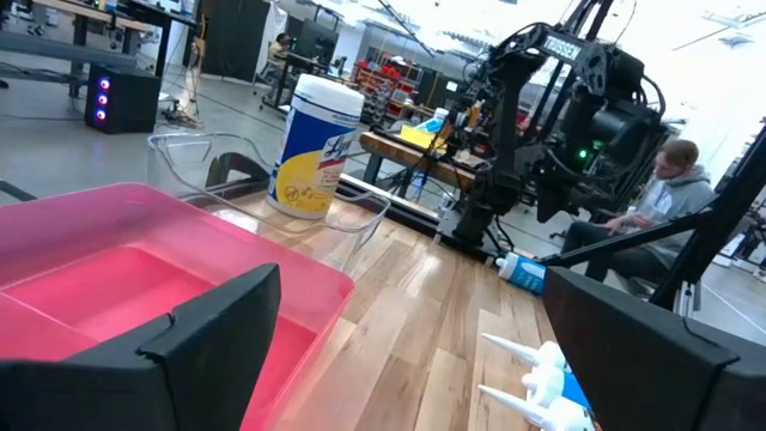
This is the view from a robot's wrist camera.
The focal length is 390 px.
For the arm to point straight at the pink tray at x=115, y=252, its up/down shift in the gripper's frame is 11.0 cm down.
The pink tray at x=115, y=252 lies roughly 40.0 cm from the fingertips.
